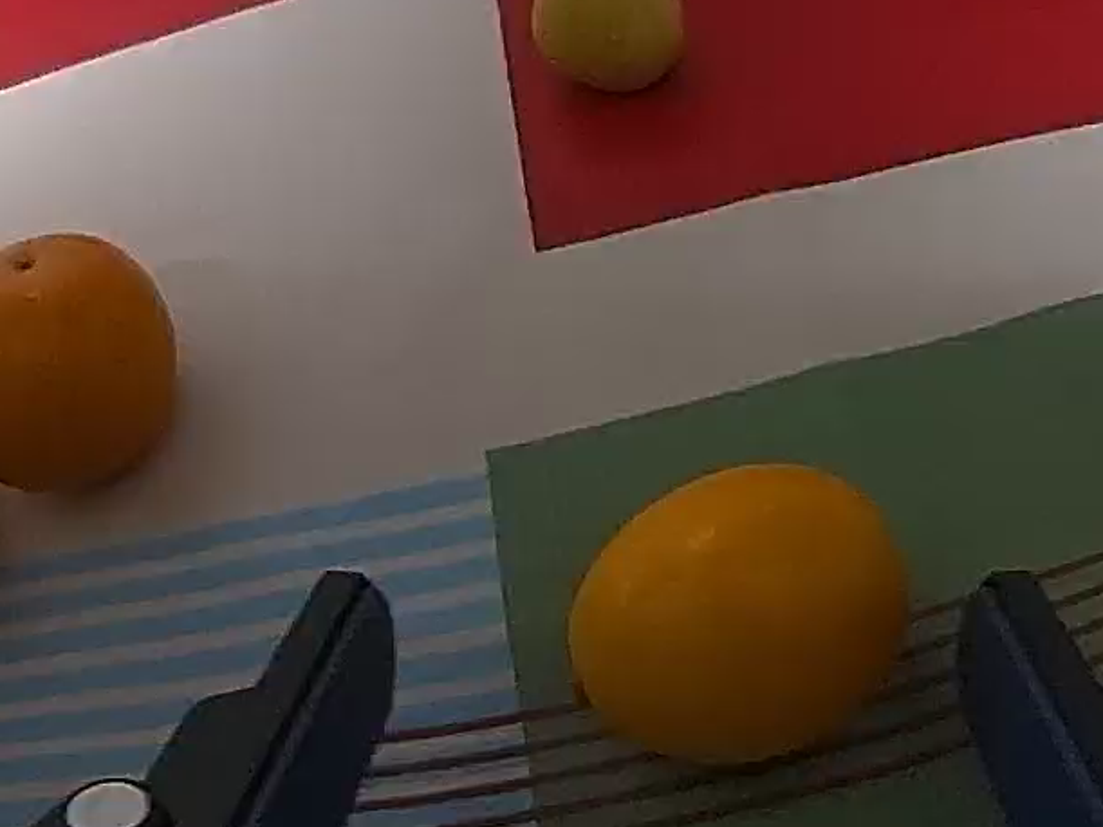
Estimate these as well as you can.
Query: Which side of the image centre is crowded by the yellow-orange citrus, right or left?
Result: right
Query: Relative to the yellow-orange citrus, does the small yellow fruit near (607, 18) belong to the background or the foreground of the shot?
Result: the background
